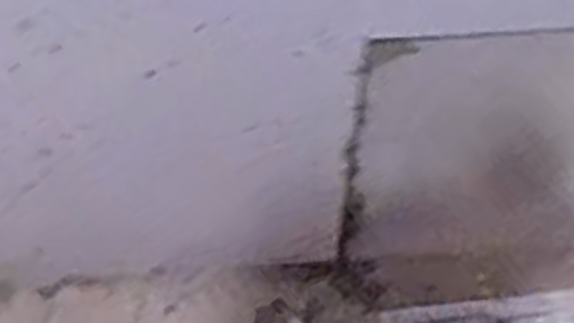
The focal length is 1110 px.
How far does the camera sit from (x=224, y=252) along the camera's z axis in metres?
1.478

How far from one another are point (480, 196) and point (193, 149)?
43.8 centimetres

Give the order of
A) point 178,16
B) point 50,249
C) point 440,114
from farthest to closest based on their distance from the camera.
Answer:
point 50,249
point 440,114
point 178,16

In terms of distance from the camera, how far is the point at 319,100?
106.7 centimetres

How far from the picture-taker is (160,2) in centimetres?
88.4

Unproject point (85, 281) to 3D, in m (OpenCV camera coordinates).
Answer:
(-0.281, 0.167, 1.542)

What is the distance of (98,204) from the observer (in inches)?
51.38

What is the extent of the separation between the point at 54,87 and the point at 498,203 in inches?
25.75

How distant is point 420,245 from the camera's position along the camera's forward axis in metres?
1.499

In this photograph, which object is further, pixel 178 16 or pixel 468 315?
pixel 468 315

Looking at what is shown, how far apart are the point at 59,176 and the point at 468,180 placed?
20.15 inches

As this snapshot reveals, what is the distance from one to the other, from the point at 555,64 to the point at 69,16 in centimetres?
55.1

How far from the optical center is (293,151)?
1176 millimetres

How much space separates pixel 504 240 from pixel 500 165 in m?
0.159

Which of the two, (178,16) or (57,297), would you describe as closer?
(178,16)

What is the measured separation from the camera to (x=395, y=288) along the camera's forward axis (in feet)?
5.053

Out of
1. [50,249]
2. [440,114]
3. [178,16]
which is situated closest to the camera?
[178,16]

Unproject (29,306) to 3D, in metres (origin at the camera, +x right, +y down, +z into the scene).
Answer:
(-0.362, 0.203, 1.546)

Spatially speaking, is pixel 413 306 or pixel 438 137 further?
pixel 413 306

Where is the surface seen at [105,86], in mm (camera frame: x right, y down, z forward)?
(-166, -69, 1012)

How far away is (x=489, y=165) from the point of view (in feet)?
4.508

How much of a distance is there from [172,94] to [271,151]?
174 millimetres

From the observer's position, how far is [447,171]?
1384 mm
